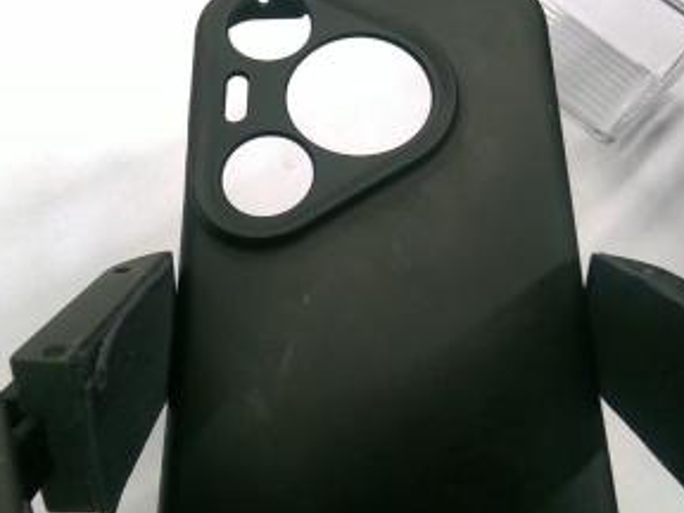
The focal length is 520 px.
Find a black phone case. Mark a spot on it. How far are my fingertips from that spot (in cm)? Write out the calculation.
Where the fingertips would meet: at (372, 305), depth ≈ 11.2 cm
Black phone case: at (385, 433), depth ≈ 8.0 cm
Ahead = object depth - fingertip depth = 8.0 - 11.2 = -3.2 cm
Right of the fingertips ≈ -0.1 cm
Down from the fingertips ≈ 1.8 cm
Straight-line distance = sqrt(ahead^2 + right^2 + down^2) = sqrt((-3.2)^2 + (-0.1)^2 + 1.8^2) = 3.7 cm
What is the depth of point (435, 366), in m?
0.083
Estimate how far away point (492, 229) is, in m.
0.090
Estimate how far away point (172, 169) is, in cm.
20.7
